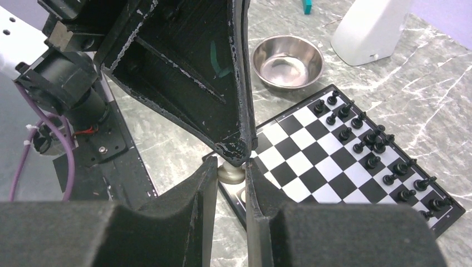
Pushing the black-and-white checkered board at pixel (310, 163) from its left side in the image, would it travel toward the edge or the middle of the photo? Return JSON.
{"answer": "the edge"}
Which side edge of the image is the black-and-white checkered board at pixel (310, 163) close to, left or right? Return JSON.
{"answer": "right"}
